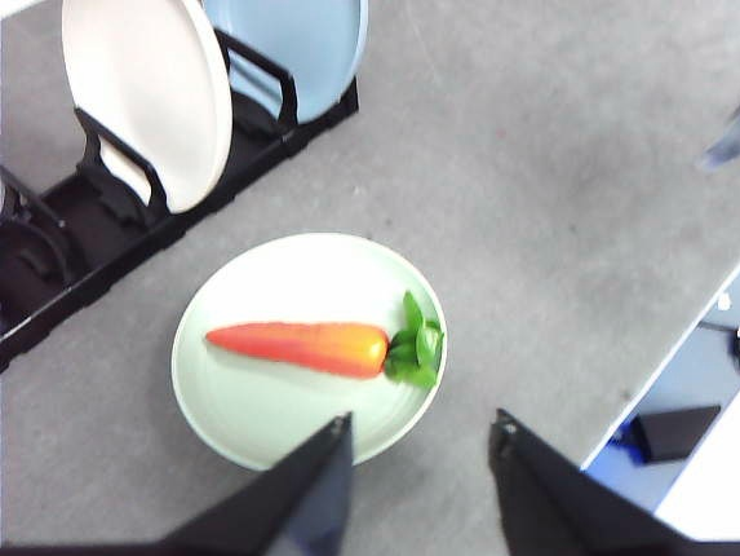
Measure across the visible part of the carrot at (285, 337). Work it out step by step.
Physical size ≈ 12.0 cm
Edges: (229, 327), (385, 355)
Apparent size = sqrt((385 - 229)^2 + (355 - 327)^2) = 158 px
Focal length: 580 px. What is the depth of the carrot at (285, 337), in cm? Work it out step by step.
Distance from the camera = focal length * physical size / apparent size = 580 * 12.0 / 158 = 44.1 cm
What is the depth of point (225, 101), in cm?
41.7
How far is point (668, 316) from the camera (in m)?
0.47
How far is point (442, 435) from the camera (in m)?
0.42
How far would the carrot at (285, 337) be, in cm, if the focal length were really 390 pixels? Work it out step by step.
Distance from the camera = focal length * physical size / apparent size = 390 * 12.0 / 158 = 29.6 cm
